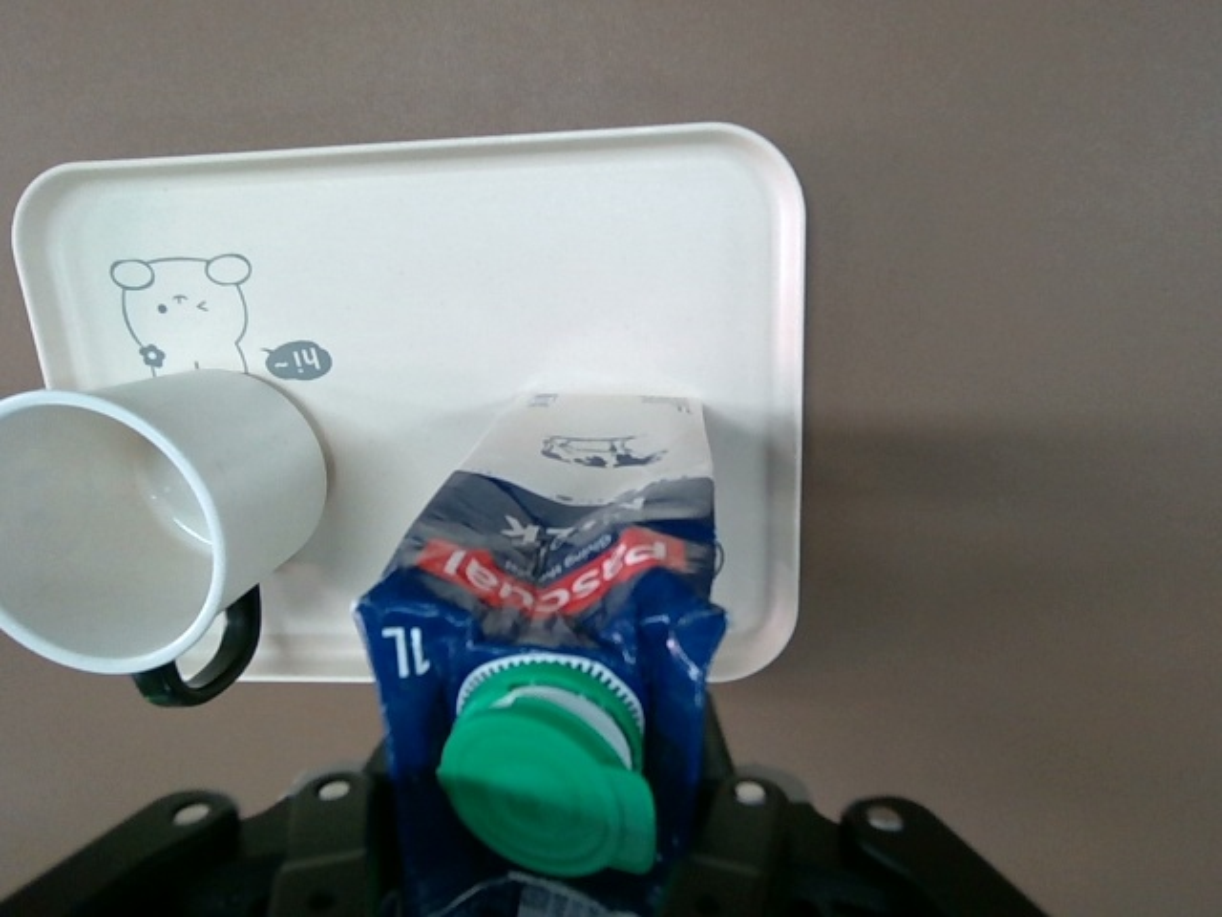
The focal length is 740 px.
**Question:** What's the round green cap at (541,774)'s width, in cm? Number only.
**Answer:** 3.0

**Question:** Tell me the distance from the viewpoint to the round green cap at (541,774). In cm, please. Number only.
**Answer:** 10.7

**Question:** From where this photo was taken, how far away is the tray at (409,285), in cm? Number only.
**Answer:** 29.1

